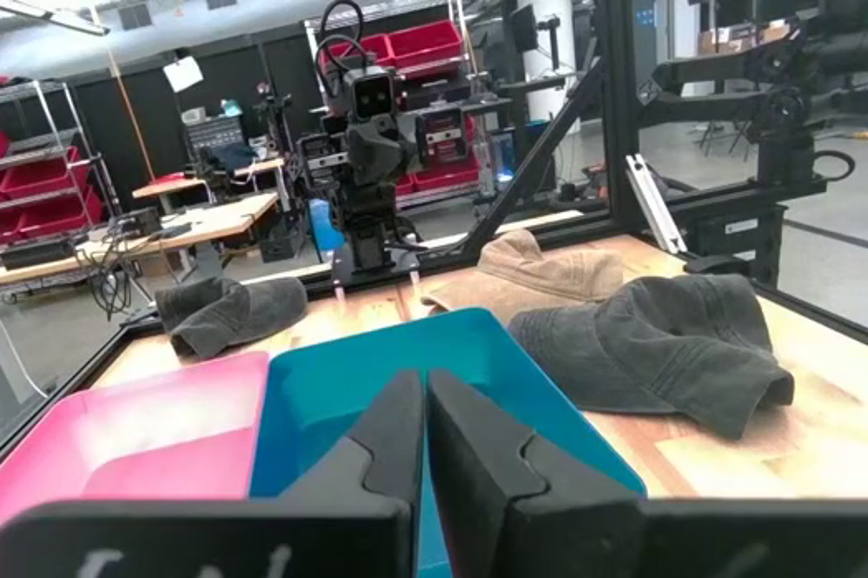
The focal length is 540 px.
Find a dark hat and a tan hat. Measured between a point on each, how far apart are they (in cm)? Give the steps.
Dark hat: pixel (660, 353), depth: about 38.4 cm
Tan hat: pixel (520, 280), depth: about 66.5 cm
Gap in the image plane: about 6.9 cm
Depth gap = 66.5 - 38.4 = 28.1 cm
Straight-line distance = sqrt(gap in the image plane^2 + depth gap^2) = sqrt(6.9^2 + 28.1^2) = 28.9 cm
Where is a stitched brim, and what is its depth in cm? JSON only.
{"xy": [482, 290], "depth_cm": 64.6}
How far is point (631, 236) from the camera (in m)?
0.74
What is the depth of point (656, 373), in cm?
38.3
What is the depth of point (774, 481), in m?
0.31
